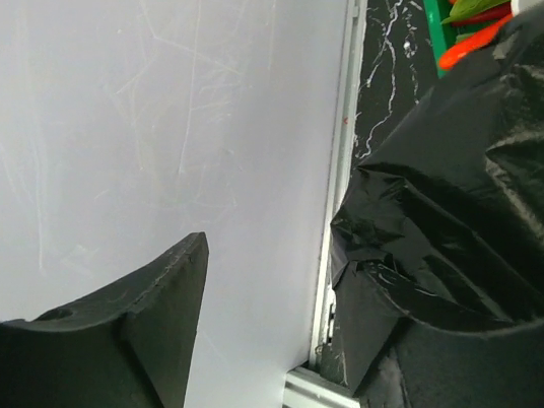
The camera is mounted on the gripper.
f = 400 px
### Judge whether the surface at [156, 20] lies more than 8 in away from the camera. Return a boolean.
true

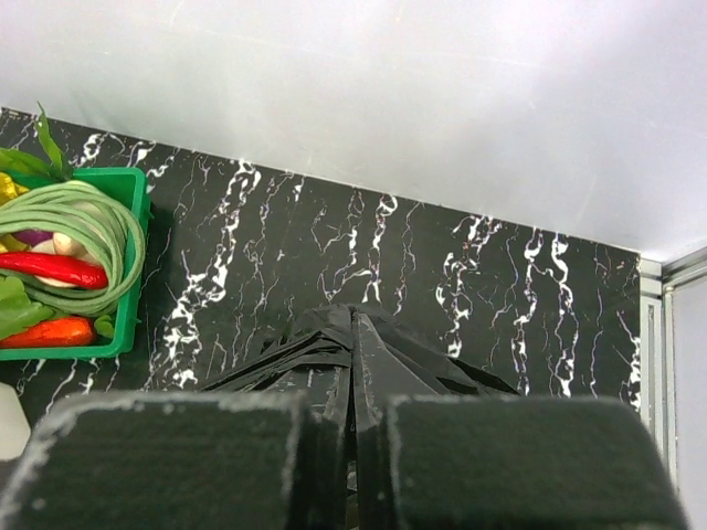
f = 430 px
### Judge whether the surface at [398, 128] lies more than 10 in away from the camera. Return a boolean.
true

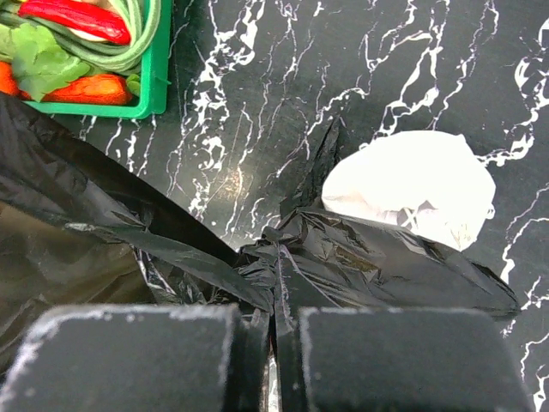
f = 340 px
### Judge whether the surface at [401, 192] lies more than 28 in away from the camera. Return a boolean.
false

